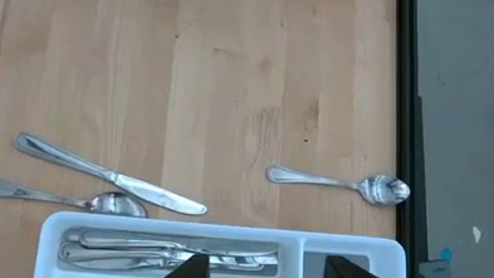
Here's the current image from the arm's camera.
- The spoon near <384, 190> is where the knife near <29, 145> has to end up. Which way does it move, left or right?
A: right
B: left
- A
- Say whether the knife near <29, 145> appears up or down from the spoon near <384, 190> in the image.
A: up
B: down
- A
